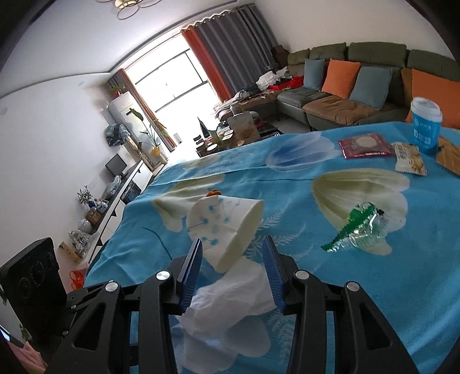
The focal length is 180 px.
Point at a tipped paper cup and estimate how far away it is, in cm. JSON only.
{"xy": [227, 227], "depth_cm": 18.8}
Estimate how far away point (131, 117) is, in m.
2.784
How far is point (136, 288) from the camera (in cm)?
7.1
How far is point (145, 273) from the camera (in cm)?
22.6
